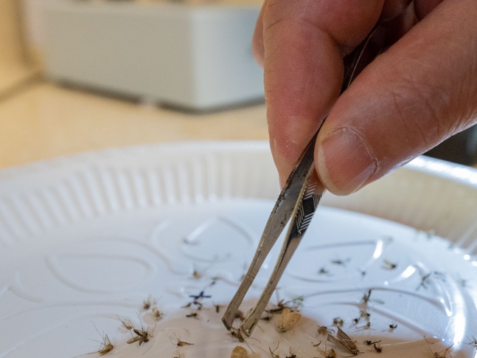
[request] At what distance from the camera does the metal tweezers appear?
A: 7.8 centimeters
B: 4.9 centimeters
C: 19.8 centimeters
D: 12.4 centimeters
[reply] C
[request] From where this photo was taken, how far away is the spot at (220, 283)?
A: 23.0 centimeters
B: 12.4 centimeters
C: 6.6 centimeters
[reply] A
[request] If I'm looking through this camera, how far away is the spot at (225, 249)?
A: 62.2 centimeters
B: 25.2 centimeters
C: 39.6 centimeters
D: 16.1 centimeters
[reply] B
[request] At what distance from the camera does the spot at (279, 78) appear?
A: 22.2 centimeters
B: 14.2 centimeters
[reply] A
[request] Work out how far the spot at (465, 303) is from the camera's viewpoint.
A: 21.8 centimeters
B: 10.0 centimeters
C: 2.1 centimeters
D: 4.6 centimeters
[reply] A
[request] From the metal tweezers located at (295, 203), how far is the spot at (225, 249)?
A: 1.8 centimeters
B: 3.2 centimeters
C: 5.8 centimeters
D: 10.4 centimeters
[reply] C
